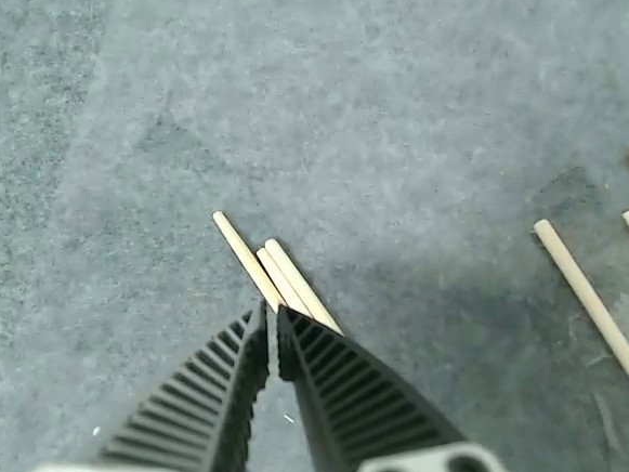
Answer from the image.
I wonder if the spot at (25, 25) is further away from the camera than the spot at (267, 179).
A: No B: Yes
B
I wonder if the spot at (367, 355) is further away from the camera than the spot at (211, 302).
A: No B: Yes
A
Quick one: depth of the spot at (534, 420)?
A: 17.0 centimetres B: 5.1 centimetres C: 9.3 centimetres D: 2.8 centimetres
A
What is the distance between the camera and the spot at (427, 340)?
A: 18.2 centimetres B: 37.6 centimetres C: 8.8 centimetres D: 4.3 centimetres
A
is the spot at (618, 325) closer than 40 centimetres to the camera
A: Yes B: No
A
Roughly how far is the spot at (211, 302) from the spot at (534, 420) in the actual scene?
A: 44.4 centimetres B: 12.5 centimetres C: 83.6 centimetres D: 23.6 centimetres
B
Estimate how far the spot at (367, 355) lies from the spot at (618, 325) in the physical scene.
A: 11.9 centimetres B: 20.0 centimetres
A
